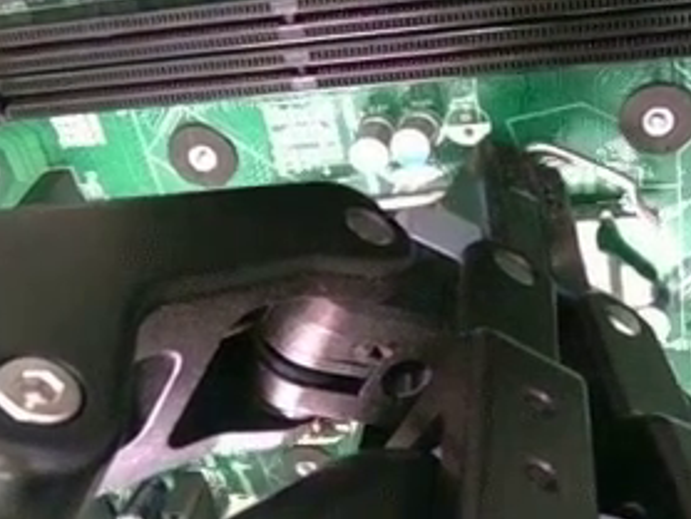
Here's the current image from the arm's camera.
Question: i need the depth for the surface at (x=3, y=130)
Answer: Approximately 17.9 centimeters.

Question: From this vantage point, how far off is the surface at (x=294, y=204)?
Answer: Somewhere near 11.0 centimeters.

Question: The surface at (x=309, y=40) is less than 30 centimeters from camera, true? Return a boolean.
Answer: true

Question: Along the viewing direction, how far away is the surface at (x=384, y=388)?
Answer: 11.0 centimeters from the camera.

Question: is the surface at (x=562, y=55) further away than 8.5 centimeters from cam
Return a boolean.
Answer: true

